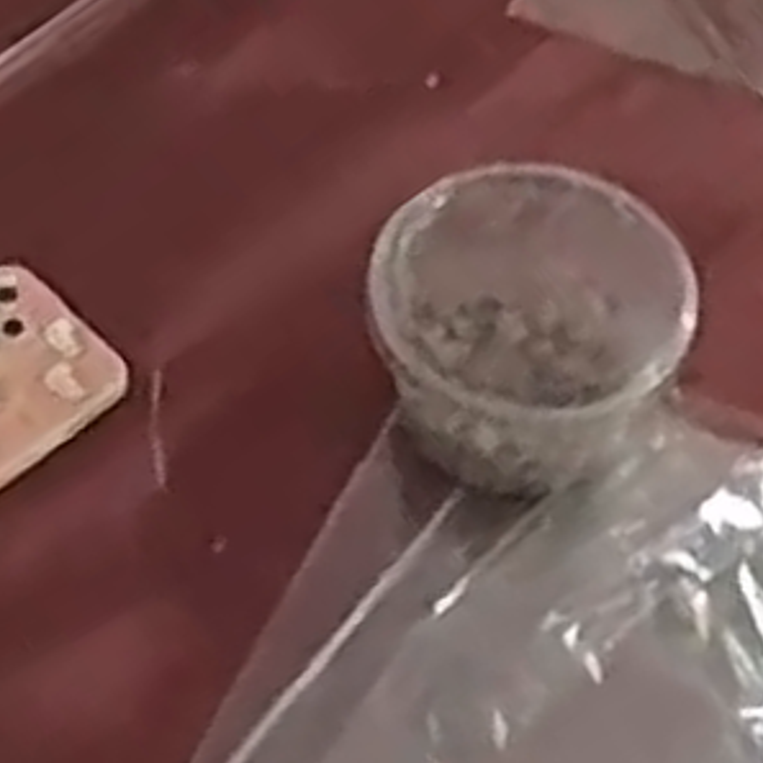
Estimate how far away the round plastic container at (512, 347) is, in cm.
66.7
